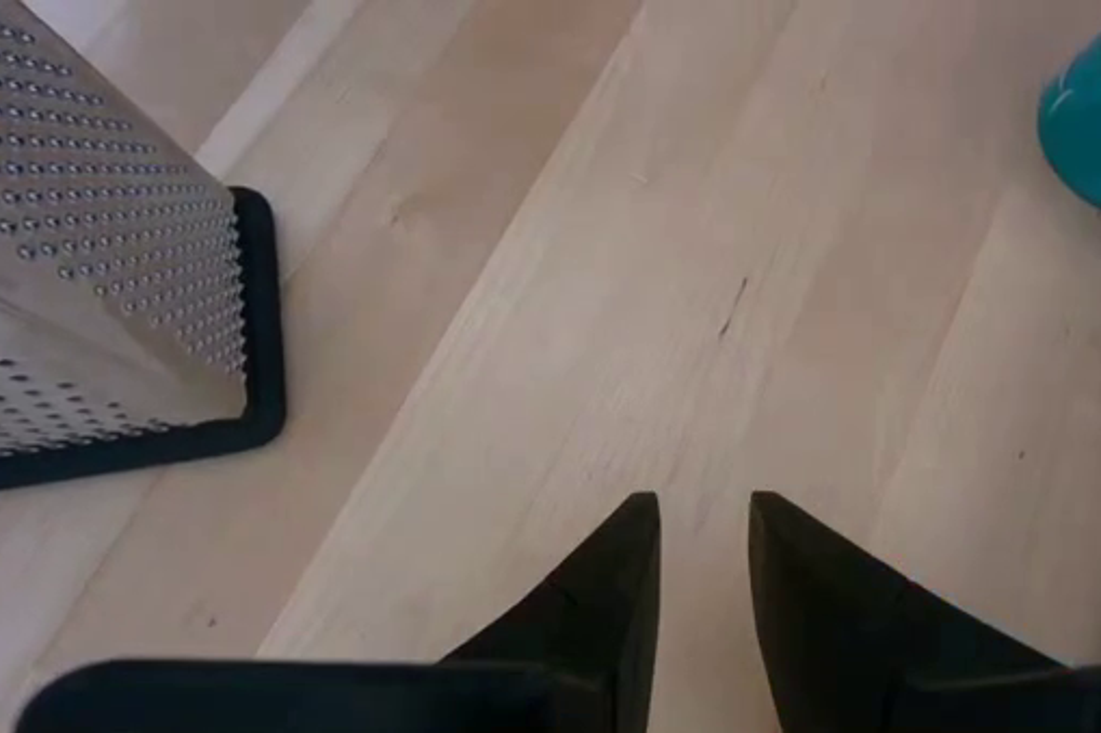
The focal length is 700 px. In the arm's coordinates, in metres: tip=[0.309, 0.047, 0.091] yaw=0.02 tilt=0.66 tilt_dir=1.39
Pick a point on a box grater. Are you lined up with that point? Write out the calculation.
Box grater: at (107, 269)
Where the gripper would land if lowered straight down: (623, 559)
Error right in the picture ≈ -0.110 m
Error up in the picture ≈ 0.050 m
Picture right, in the arm's axes = (cos(yaw), sin(yaw)) = (cos(0.02), sin(0.02)) = (1.000, 0.020)
Picture up, in the arm's axes = (-sin(yaw), cos(yaw)) = (-0.020, 1.000)
Move = error right × picture right + error up × picture up = -0.110 × (1.000, 0.020) + 0.050 × (-0.020, 1.000) = (-0.111, 0.048) m
Target = tip + move = (0.309, 0.047) + (-0.111, 0.048) = (0.198, 0.095) m
Distance to move = √((-0.111)² + 0.048²) = 0.121 m
Lined up (within 0.02 m)? 0.121 ≥ 0.02, so no
